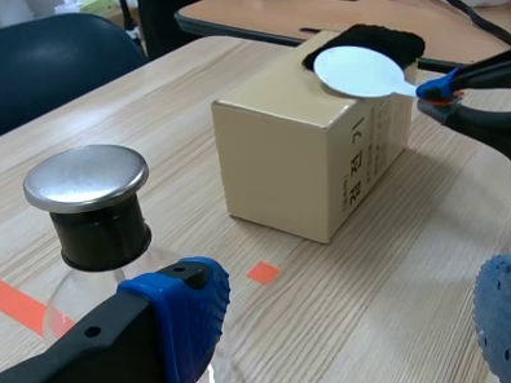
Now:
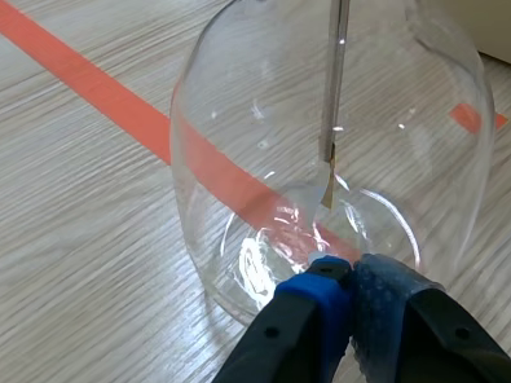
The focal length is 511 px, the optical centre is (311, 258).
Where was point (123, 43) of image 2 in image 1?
[20, 259]
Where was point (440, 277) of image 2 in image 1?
out of view
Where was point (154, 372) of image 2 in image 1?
out of view
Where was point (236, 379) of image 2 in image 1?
on the gripper
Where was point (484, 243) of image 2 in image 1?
[259, 359]
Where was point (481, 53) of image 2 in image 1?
[267, 225]
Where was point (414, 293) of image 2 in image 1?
on the gripper
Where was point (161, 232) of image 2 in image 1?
out of view
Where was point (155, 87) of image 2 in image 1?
[45, 289]
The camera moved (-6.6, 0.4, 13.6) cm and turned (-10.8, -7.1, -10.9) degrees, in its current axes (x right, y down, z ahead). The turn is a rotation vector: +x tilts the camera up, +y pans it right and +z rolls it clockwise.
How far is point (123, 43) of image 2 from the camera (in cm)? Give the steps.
Match in image 1: (20, 259)
Lens distortion: small
Without the rotation = (20, 259) rotated by (10.8, 7.1, 10.9) degrees = (106, 117)
Shift in y = 117 - 43 = 74 px
Pixels from centre = 117 - 258 = -141 px
Depth = (focal length * move down - pixels from centre * move ahead) / shift = (511 * 0.4 - (-141) * 13.6) / 74 = (204.4 - (-1917.6)) / 74 = 2122 / 74 = 28.7 cm
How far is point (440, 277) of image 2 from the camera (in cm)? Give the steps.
Match in image 1: out of view, so can't triangulate
Estimated depth: about 18.7 cm
